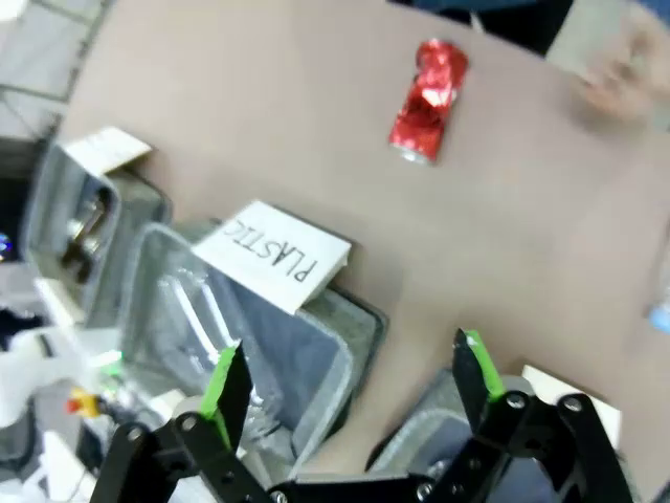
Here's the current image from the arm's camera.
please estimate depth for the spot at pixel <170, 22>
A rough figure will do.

about 45 cm

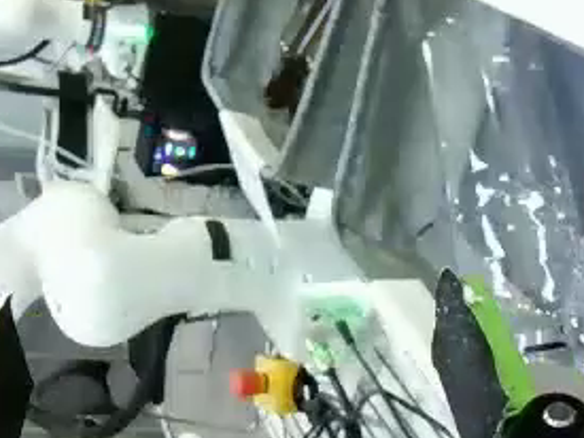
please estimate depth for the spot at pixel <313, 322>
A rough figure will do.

about 86 cm

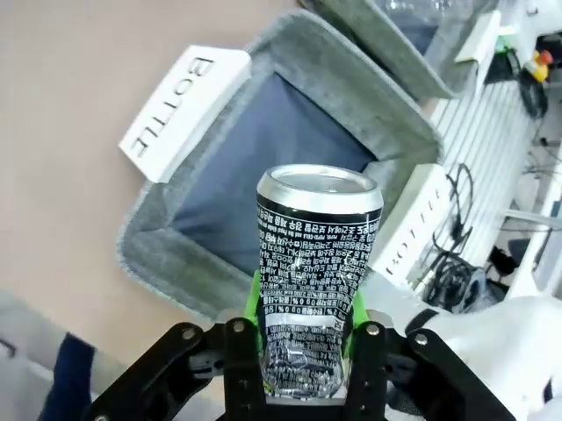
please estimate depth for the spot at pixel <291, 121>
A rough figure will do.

about 33 cm

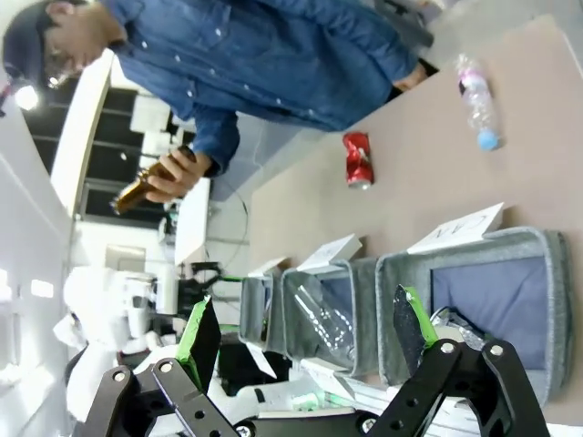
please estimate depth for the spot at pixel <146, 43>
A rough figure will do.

about 56 cm

